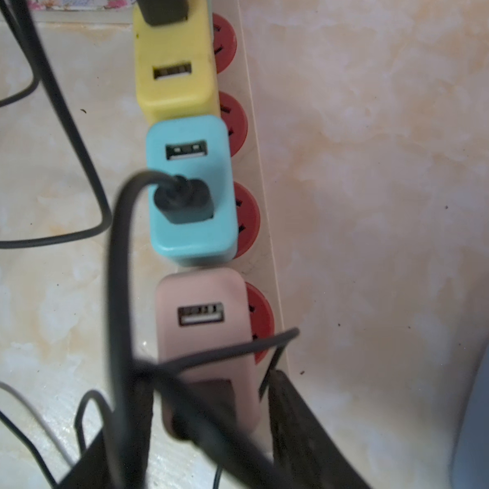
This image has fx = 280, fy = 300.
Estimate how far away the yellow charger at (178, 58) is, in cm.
9.0
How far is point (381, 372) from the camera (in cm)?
14.4
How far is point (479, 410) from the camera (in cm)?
12.8
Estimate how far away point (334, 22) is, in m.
0.18
